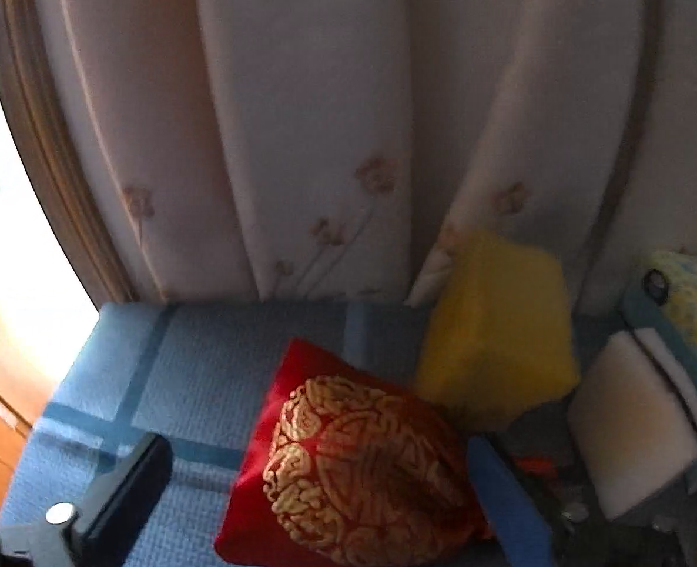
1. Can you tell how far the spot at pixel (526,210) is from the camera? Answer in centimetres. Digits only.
14.1
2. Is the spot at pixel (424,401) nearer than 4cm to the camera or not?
No
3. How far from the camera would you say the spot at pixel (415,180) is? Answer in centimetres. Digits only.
15.1
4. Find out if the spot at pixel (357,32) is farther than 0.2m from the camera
No
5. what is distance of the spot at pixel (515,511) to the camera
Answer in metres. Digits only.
0.068
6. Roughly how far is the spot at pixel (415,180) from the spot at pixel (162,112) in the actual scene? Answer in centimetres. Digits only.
10.7
